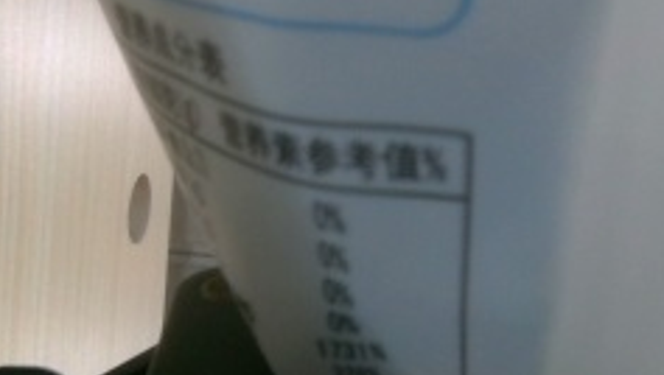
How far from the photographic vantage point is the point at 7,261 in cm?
25.8

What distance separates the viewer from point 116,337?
41.3 cm

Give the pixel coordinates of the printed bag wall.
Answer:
(404, 93)

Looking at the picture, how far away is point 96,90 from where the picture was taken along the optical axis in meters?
0.331

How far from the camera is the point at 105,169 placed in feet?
1.175

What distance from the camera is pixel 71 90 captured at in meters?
0.300

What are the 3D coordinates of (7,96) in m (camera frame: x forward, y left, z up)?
(0.241, 0.129, 0.036)

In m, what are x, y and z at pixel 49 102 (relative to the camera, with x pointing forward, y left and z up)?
(0.277, 0.129, 0.039)

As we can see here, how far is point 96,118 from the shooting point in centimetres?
33.6

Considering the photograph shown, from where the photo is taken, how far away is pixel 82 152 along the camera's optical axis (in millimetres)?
322

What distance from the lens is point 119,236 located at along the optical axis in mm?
398
